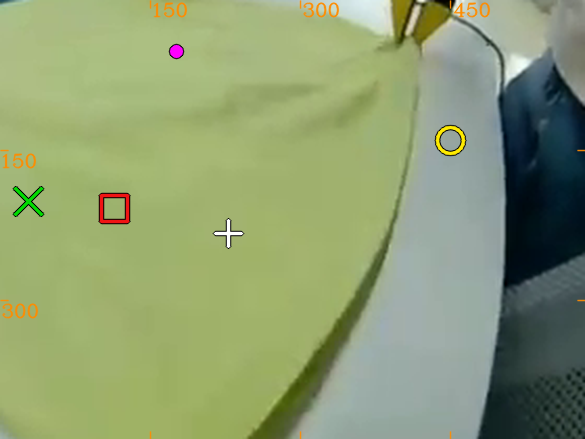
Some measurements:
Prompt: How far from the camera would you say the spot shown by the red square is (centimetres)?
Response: 17.8 cm.

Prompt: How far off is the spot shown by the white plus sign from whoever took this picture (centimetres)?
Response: 18.1 cm.

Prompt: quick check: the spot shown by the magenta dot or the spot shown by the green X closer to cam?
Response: The spot shown by the green X.

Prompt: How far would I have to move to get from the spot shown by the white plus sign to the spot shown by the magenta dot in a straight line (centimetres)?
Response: 15.9 cm.

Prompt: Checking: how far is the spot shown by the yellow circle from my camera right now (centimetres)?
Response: 27.2 cm.

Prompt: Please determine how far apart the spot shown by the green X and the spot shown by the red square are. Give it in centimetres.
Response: 4.1 cm.

